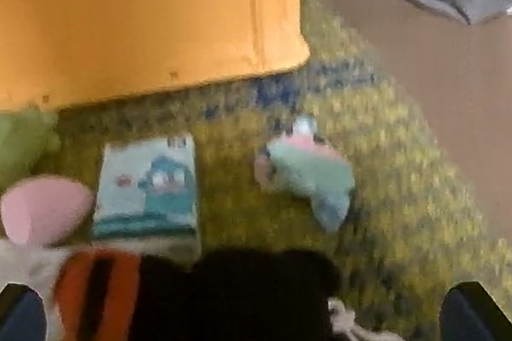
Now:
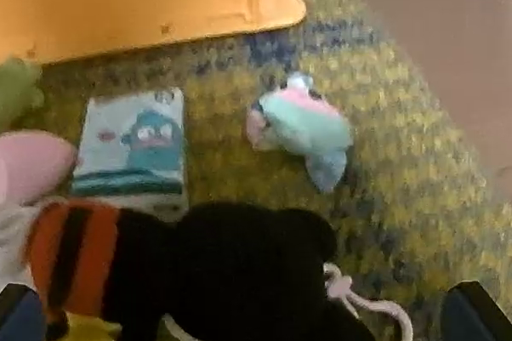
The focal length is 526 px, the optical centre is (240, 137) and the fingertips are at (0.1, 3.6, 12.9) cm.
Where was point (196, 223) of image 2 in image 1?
[210, 264]
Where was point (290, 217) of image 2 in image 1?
[297, 255]
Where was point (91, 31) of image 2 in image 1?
[103, 76]
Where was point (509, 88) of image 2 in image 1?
[506, 120]
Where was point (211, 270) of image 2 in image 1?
[225, 309]
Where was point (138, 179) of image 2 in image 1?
[154, 224]
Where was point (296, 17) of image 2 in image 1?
[300, 59]
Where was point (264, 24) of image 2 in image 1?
[269, 67]
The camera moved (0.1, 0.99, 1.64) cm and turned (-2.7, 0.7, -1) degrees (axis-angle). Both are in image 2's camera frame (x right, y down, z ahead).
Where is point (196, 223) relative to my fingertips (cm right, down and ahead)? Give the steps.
Same point in image 1: (210, 264)
Lens distortion: too large to triangulate
Depth by eye ≈ 17.9 cm
Right of the camera = (x - centre x) × depth / focal length = (196 - 240) × 17.9 / 526 = -1.5 cm
Down from the camera = (y - centre y) × depth / focal length = (223 - 137) × 17.9 / 526 = 2.9 cm
From the fingertips = (right, down, depth) - fingertips = (-1.5, 2.9, 17.9) - (0.1, 3.6, 12.9) = (-1.6, -0.7, 5.0) cm
Between the fingers? no
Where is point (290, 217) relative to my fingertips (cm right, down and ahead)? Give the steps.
Same point in image 1: (297, 255)
Lens distortion: too large to triangulate
Depth by eye ≈ 19.9 cm
Right of the camera = (x - centre x) × depth / focal length = (290 - 240) × 19.9 / 526 = 1.9 cm
Down from the camera = (y - centre y) × depth / focal length = (217 - 137) × 19.9 / 526 = 3.0 cm
From the fingertips = (right, down, depth) - fingertips = (1.9, 3.0, 19.9) - (0.1, 3.6, 12.9) = (1.8, -0.6, 7.0) cm
Between the fingers? no
